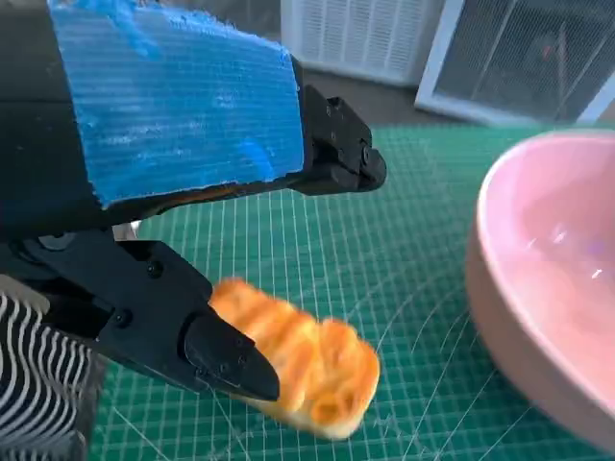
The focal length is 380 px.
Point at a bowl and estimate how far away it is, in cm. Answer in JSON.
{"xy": [541, 259], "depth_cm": 27.8}
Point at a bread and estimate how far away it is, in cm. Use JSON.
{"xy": [328, 369], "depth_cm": 17.6}
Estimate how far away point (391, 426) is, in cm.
22.1
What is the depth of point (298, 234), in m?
0.304
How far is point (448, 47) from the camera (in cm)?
122.3
